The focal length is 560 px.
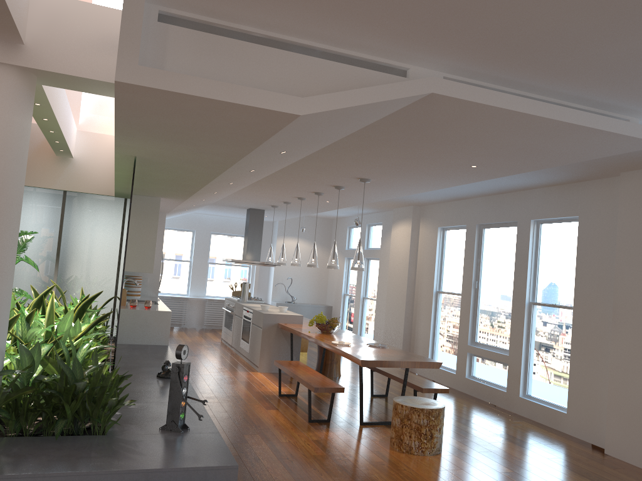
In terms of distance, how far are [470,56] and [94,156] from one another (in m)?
5.93

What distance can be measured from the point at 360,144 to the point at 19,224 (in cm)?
248

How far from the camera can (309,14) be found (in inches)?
103

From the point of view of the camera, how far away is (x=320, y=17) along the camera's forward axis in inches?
104

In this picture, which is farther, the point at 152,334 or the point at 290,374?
the point at 152,334

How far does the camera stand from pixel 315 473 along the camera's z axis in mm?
4120

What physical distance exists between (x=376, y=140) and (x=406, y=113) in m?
0.77

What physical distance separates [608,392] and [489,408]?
5.76 feet

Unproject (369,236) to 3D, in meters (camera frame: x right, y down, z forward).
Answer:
(0.97, -0.08, 11.14)

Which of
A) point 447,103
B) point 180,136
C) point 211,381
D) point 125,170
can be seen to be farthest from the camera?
point 211,381

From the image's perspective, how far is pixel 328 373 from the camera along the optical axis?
793 centimetres

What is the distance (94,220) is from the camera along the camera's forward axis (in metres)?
7.53

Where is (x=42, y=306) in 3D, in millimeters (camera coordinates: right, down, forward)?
(-2717, 646, 5433)

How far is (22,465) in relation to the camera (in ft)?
9.43

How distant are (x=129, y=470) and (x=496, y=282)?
557 centimetres

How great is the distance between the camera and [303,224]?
12.7 m

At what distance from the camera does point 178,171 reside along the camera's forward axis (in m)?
4.92

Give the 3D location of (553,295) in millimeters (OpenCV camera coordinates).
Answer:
(2687, 642, 6432)

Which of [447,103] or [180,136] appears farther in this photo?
[180,136]

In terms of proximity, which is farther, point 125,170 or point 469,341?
point 469,341

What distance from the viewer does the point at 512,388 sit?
22.1 ft

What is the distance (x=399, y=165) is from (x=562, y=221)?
248cm

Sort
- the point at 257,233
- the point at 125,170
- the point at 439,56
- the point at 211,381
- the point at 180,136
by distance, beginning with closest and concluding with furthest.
the point at 439,56, the point at 180,136, the point at 125,170, the point at 211,381, the point at 257,233
